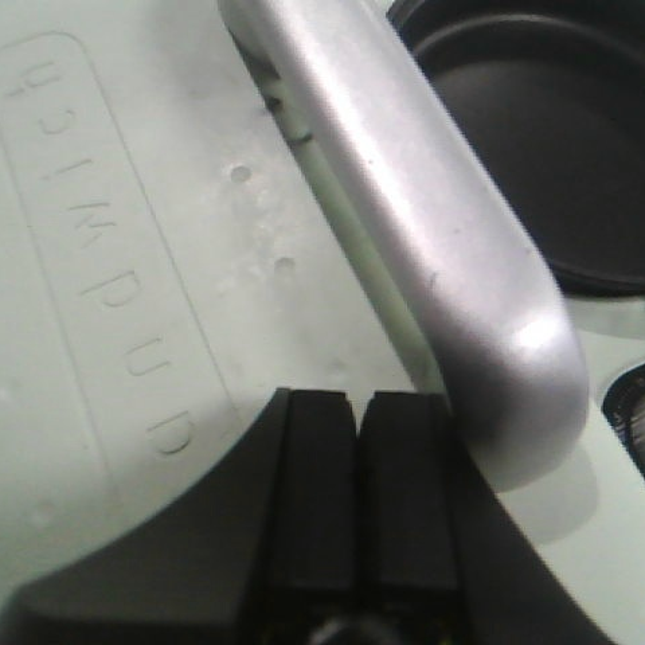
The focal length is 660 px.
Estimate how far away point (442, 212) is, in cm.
10.8
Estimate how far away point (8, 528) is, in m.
0.126
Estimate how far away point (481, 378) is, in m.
0.102
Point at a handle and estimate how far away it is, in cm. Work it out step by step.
Position in the image: (475, 281)
Opposite edges: (376, 244), (492, 183)
Span in pixels = √((492 − 376)² + (244 − 183)²) = 131 px
Real span ≈ 2.2 cm
Distance = focal length × real span ÷ span in pixels = 660 × 2.2 ÷ 131 = 11.1 cm
